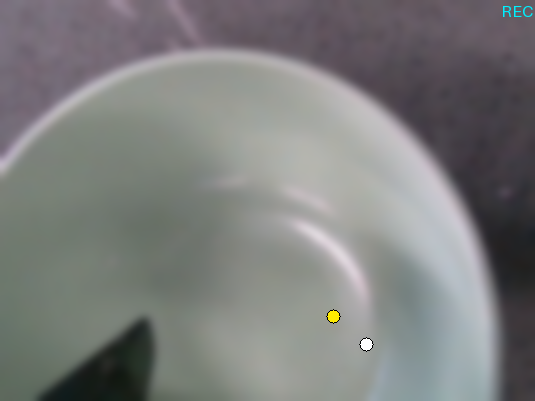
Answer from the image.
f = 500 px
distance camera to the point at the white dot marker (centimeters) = 14.8
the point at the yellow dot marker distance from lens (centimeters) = 15.6
